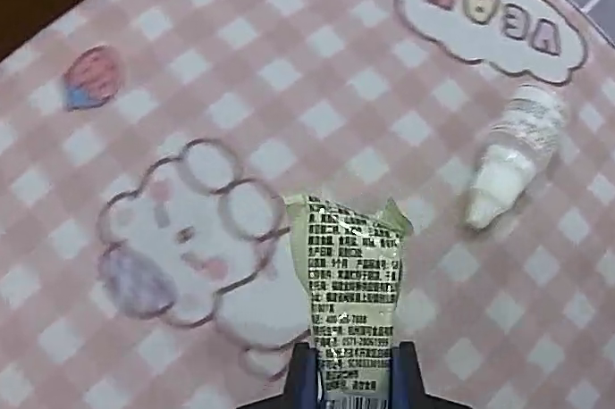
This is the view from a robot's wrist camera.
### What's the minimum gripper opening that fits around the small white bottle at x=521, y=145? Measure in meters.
0.023m

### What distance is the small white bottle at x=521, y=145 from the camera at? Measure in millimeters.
193mm

